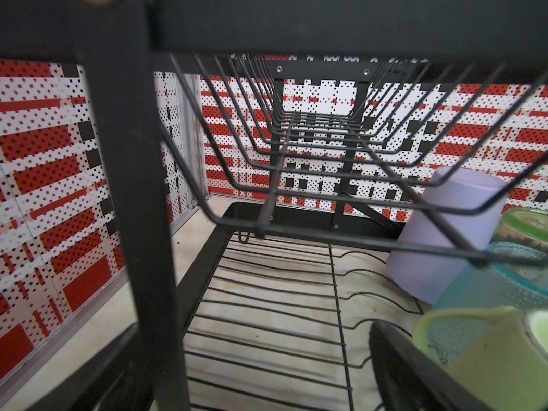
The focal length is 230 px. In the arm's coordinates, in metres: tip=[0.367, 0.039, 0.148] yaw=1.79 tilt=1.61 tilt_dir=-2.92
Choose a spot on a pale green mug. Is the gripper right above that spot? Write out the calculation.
Pale green mug: at (522, 364)
Where the gripper would land: (258, 334)
Gap right in the image ≈ 0.130 m
Gap up in the image ≈ 0.005 m (measured in the arm's xy plane; from this camera angle, the point appears below the landing spot)
Image right, in the arm's axes = (cos(yaw), sin(yaw)) = (cos(1.79), sin(1.79)) = (-0.217, 0.976)
Image up, in the arm's axes = (-sin(yaw), cos(yaw)) = (-0.976, -0.217)
Move = gap right × image right + gap up × image up = 0.130 × (-0.217, 0.976) + 0.005 × (-0.976, -0.217) = (-0.033, 0.126) m
Target = tip + move = (0.367, 0.039) + (-0.033, 0.126) = (0.334, 0.165) m
Distance to move = √((-0.033)² + 0.126²) = 0.130 m
Lined up (within 0.02 m)? 0.130 ≥ 0.02, so no
